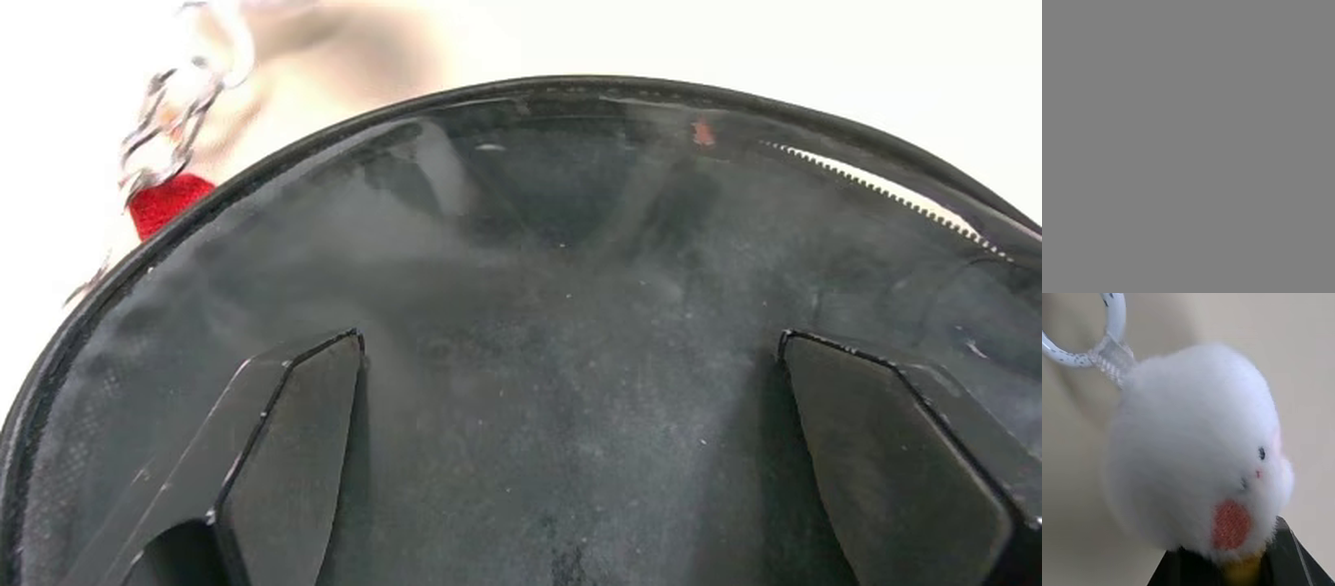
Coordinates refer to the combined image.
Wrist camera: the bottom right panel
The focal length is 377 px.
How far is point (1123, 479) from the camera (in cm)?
7.2
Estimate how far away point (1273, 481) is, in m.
0.068
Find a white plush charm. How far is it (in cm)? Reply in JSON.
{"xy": [1189, 447], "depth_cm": 6.5}
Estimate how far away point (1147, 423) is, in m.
0.068
